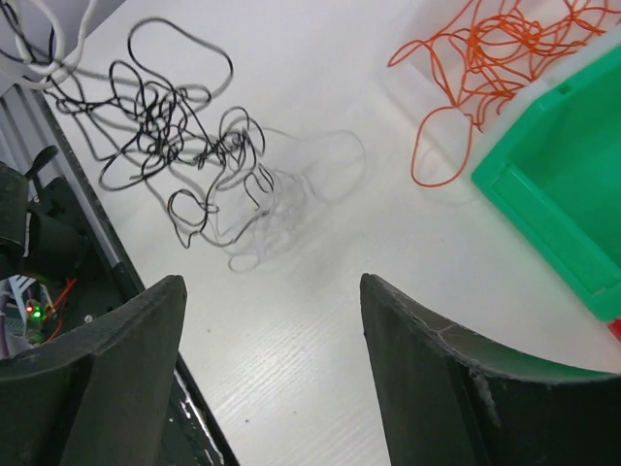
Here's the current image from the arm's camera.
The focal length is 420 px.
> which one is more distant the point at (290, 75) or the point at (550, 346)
The point at (290, 75), by depth.
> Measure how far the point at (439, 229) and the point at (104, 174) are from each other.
It's about 0.354 m.
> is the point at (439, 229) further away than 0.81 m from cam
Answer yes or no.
No.
